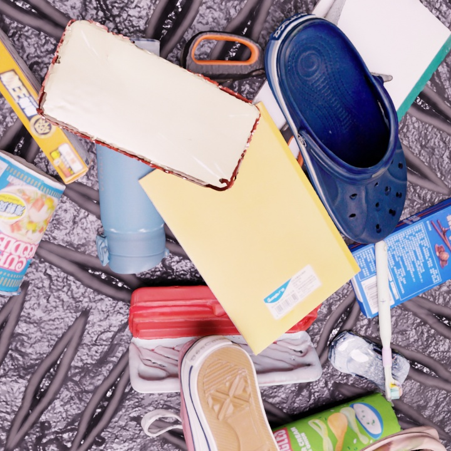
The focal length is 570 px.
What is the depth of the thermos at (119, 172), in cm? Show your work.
Opposite edges: (134, 38), (145, 271)
True size across the line of sight ~ 22.3 cm
Size in pixels = sqrt((145 - 134)**2 + (271 - 38)**2) = 233 px
Depth = focal length * true size / size in pixels = 570 * 22.3 / 233 = 54.6 cm
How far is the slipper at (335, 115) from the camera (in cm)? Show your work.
Opposite edges: (293, 15), (391, 233)
True size across the line of sight ~ 23.0 cm
Size in pixels = sqrt((391 - 293)**2 + (233 - 15)**2) = 239 px
Depth = focal length * true size / size in pixels = 570 * 23.0 / 239 = 54.9 cm
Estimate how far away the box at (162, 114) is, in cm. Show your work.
Opposite edges: (50, 62), (244, 152)
True size across the line of sight ~ 17.6 cm
Size in pixels = sqrt((244 - 50)**2 + (152 - 62)**2) = 214 px
Depth = focal length * true size / size in pixels = 570 * 17.6 / 214 = 46.9 cm
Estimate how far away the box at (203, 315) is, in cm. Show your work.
Opposite edges: (128, 322), (316, 315)
True size across the line of sight ~ 19.6 cm
Size in pixels = sqrt((316 - 128)**2 + (322 - 315)**2) = 188 px
Depth = focal length * true size / size in pixels = 570 * 19.6 / 188 = 59.4 cm
